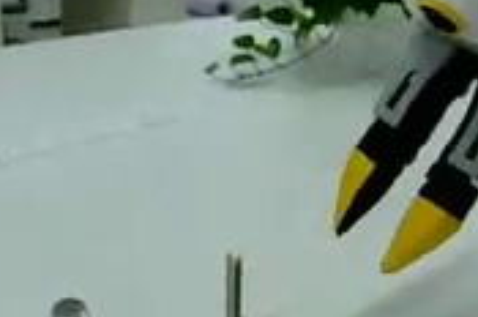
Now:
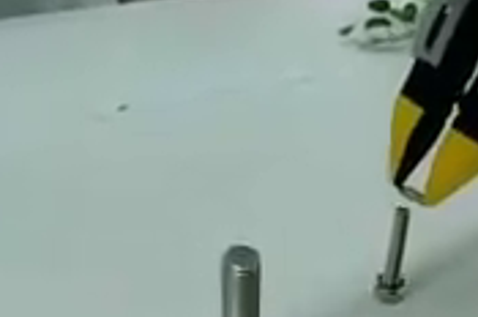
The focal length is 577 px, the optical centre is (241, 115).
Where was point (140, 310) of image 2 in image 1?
out of view
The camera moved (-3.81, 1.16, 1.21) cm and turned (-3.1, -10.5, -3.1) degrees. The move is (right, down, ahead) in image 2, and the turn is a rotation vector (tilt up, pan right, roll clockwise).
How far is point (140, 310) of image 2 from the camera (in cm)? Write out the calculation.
In image 1: out of view, so can't triangulate
Depth ~ 32.0 cm
